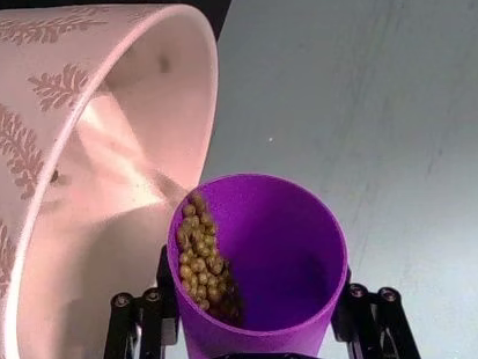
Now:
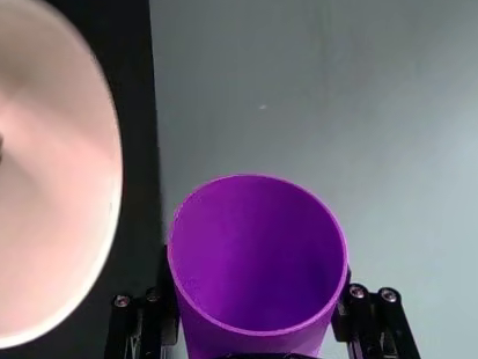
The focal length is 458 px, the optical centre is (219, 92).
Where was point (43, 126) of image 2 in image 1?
[134, 130]
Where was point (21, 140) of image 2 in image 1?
[105, 133]
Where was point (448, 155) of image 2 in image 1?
[425, 259]
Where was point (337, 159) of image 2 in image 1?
hidden
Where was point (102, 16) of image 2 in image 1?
hidden
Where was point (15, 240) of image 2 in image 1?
[67, 238]
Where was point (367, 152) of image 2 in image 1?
[352, 224]
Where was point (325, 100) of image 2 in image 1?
[334, 158]
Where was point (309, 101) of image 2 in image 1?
[318, 153]
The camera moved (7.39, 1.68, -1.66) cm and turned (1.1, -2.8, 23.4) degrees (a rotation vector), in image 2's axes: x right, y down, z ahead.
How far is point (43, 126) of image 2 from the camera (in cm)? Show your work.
In image 1: (134, 130)
Lens distortion: small
Without the rotation = (134, 130) rotated by (-1.1, 2.8, -23.4) degrees = (180, 164)
Disparity in x = 180 - 43 = 137 px
Pixels from centre = 180 - 219 = -39 px
Depth = (focal length × move right - pixels from centre × move ahead) / disparity = (458 × 7.39 - (-39) × (-1.66)) / 137 = (3384.62 - 64.74) / 137 = 3319.88 / 137 = 24.2 cm
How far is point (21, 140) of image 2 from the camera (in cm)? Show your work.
In image 1: (105, 133)
Lens distortion: small
Without the rotation = (105, 133) rotated by (-1.1, 2.8, -23.4) degrees = (155, 178)
Disparity in x = 155 - 21 = 134 px
Pixels from centre = 155 - 219 = -64 px
Depth = (focal length × move right - pixels from centre × move ahead) / disparity = (458 × 7.39 - (-64) × (-1.66)) / 134 = (3384.62 - 106.24) / 134 = 3278.38 / 134 = 24.5 cm
